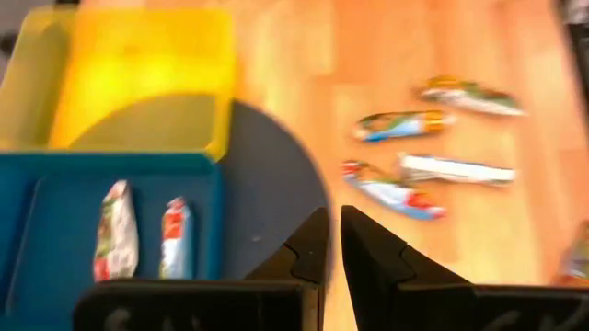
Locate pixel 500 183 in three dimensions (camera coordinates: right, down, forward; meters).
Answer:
(0.241, 0.018, 0.351)

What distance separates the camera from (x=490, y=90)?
0.375 metres

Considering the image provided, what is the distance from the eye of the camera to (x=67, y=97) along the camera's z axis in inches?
15.85

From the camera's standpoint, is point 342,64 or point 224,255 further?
point 342,64

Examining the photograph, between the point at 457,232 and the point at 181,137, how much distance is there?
0.360 meters

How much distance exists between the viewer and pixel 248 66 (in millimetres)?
417

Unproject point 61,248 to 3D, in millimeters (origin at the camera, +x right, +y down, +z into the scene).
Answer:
(-277, 94, 346)

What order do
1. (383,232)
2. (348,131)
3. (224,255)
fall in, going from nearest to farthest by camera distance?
(383,232), (224,255), (348,131)

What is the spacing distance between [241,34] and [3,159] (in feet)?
1.065

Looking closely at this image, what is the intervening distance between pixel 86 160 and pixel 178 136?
10.3cm

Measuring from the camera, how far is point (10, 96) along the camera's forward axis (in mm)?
342

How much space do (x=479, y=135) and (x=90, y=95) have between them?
522mm

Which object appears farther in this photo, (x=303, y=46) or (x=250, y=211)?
(x=303, y=46)

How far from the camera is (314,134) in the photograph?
38.7cm

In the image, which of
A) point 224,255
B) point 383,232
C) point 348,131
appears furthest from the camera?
point 348,131

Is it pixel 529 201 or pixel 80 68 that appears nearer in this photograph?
pixel 529 201

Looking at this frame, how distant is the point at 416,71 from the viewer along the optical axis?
41.0cm

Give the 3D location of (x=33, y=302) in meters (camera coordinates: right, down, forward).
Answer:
(-0.293, 0.150, 0.328)

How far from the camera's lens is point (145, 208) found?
1.182 ft

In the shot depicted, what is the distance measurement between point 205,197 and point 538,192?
0.409 m

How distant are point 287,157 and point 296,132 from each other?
0.119ft

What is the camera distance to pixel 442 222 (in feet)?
1.157

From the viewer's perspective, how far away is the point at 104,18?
388 millimetres
